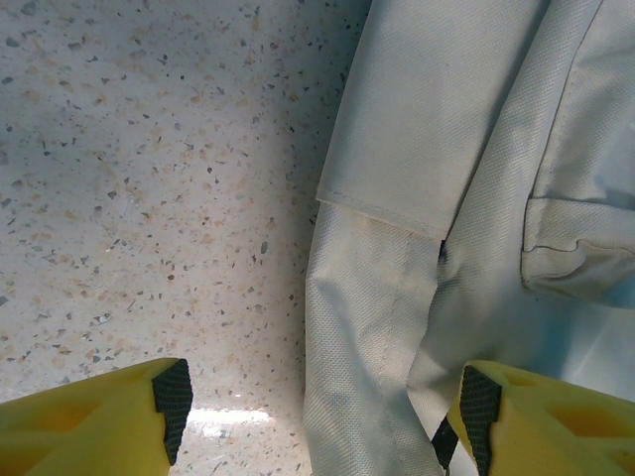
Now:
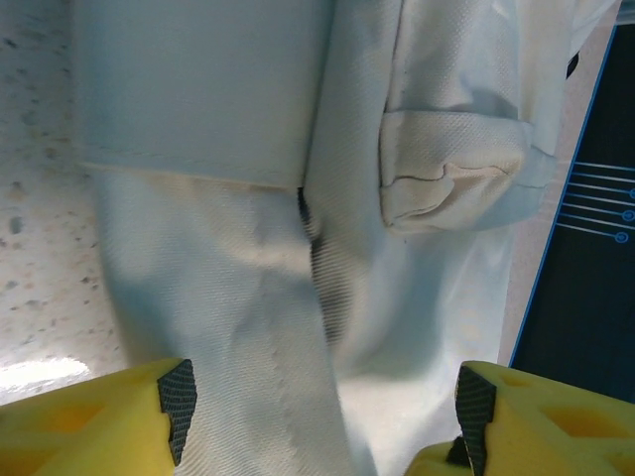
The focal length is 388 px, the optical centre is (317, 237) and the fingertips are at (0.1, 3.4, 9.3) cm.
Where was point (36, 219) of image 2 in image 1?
[275, 245]
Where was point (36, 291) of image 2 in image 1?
[262, 298]
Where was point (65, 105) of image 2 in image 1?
[309, 170]
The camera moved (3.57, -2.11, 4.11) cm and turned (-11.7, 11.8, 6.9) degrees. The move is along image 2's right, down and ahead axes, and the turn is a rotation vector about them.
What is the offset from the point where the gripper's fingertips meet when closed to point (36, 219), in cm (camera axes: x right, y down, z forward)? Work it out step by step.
Match in image 1: (275, 245)
Lens distortion: small
Corrected for the turn = (275, 245) rotated by (11.7, -11.8, -6.9) degrees = (186, 174)
Shift in x = 186 - 36 = 150 px
Pixels from centre = 186 - 317 = -131 px
Depth = (focal length · move right - pixels from centre · move ahead) / shift = (388 · 3.57 - (-131) · 4.11) / 150 = (1385.16 - (-538.41)) / 150 = 1923.57 / 150 = 12.8 cm
Right of the camera ≈ -9.4 cm
Down from the camera ≈ -0.6 cm
Offset = (right, down, depth) - fingertips = (-9.4, -0.6, 12.8) - (0.1, 3.4, 9.3) = (-9.5, -4.0, 3.5) cm
Is that point where the fingertips would close? no
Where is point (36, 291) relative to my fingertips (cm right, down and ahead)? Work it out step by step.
Match in image 1: (262, 298)
Lens distortion: small
Corrected for the turn = (262, 298) rotated by (11.7, -11.8, -6.9) degrees = (181, 231)
Shift in x = 181 - 36 = 145 px
Pixels from centre = 181 - 317 = -136 px
Depth = (focal length · move right - pixels from centre · move ahead) / shift = (388 · 3.57 - (-136) · 4.11) / 145 = (1385.16 - (-558.96)) / 145 = 1944.12 / 145 = 13.4 cm
Right of the camera ≈ -9.9 cm
Down from the camera ≈ 1.9 cm
Offset = (right, down, depth) - fingertips = (-9.9, 1.9, 13.4) - (0.1, 3.4, 9.3) = (-10.0, -1.5, 4.1) cm
Is that point where the fingertips would close? no
